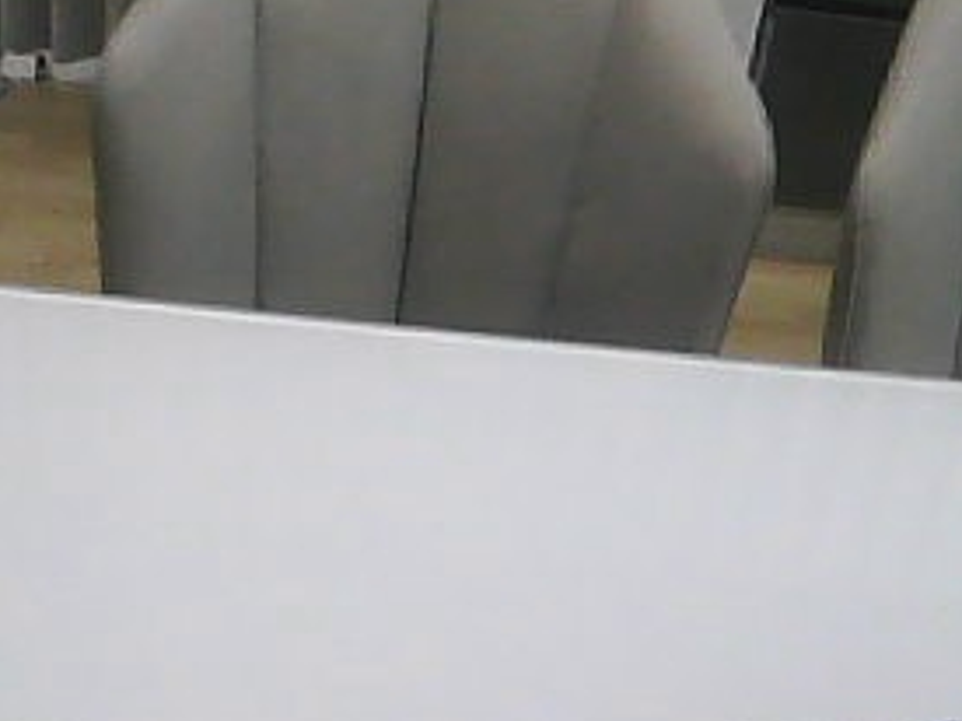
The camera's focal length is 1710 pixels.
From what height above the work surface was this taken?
12.7 inches

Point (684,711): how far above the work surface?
0.0 inches

